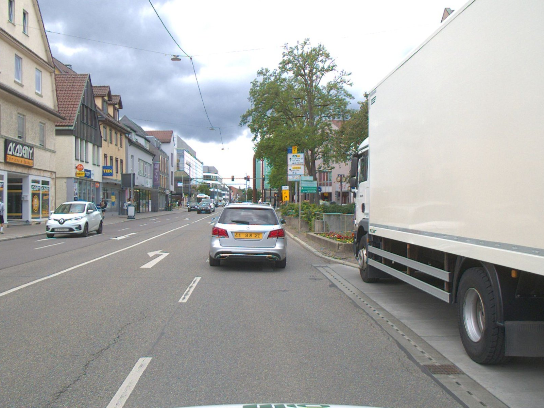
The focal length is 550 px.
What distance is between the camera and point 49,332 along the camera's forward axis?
6151 mm

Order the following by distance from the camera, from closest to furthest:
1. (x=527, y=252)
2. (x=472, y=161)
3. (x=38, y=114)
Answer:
(x=527, y=252) → (x=472, y=161) → (x=38, y=114)

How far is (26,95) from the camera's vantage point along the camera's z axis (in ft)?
107

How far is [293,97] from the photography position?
6139cm

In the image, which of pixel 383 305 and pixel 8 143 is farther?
pixel 8 143

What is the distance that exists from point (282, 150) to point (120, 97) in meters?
18.9

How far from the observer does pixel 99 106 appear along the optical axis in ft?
172

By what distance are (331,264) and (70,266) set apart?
21.1 feet

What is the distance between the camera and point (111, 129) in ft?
178

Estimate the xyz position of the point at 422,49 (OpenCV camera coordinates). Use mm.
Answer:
(1940, -1895, 7111)

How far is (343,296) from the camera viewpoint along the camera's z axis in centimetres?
929

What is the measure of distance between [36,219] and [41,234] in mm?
8689

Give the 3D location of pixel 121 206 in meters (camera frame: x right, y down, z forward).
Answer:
(-16.58, 0.23, 60.12)

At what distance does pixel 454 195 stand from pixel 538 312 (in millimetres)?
1531

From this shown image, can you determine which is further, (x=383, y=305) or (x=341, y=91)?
(x=341, y=91)

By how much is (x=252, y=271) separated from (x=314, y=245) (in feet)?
23.5

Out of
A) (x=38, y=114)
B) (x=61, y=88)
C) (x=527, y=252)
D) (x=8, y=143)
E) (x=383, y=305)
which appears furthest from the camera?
(x=61, y=88)

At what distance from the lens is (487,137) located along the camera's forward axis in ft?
17.2

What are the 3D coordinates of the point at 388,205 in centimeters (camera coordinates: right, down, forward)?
(184, 2, 873)

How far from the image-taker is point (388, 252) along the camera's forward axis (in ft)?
29.5

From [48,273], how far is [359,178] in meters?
6.79

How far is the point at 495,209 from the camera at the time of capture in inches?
198

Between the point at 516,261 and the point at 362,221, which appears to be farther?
the point at 362,221
